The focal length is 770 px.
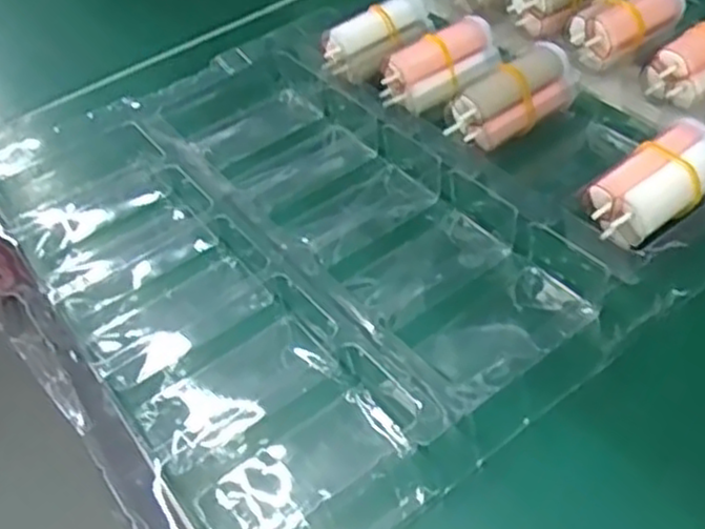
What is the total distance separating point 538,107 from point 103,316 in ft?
0.765

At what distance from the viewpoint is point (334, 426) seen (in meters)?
0.295

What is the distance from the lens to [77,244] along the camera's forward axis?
37.5cm

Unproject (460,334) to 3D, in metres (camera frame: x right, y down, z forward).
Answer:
(0.045, 0.029, 0.319)

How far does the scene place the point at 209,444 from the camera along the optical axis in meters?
0.300

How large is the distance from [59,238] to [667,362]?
27.7 cm

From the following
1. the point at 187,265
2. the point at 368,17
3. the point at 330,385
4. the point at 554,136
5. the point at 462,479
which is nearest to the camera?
the point at 462,479

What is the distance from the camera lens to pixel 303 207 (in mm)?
380

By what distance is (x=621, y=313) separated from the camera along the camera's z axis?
31.0 cm

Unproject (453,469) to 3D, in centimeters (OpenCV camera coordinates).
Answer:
(3.6, 7.4, 27.4)

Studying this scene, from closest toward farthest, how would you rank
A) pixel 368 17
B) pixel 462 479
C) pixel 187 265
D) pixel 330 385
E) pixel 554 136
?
pixel 462 479, pixel 330 385, pixel 187 265, pixel 554 136, pixel 368 17

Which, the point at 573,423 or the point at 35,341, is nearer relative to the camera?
the point at 573,423

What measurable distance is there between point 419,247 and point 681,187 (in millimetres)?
117

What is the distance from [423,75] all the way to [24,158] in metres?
0.208

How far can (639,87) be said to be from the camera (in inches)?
15.79

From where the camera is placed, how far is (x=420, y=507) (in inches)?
10.44

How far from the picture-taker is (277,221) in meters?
0.374

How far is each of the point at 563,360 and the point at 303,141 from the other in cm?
19.6

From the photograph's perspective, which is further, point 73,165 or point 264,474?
point 73,165

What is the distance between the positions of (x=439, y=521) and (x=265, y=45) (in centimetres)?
29.5

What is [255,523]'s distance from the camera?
27.6 centimetres

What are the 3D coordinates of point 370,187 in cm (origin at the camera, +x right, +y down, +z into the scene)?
(0.9, -3.9, 39.2)

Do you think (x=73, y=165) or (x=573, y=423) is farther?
(x=73, y=165)
